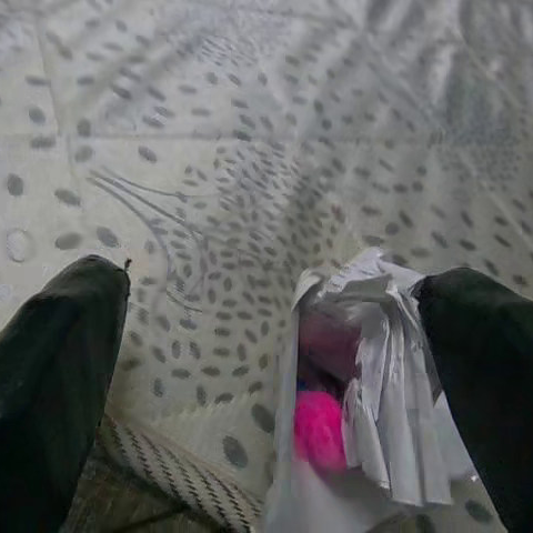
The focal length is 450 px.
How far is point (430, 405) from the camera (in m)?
0.103
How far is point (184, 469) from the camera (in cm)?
10.9
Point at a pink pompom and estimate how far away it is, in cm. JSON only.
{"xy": [318, 411], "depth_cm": 10.9}
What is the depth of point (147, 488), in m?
0.105
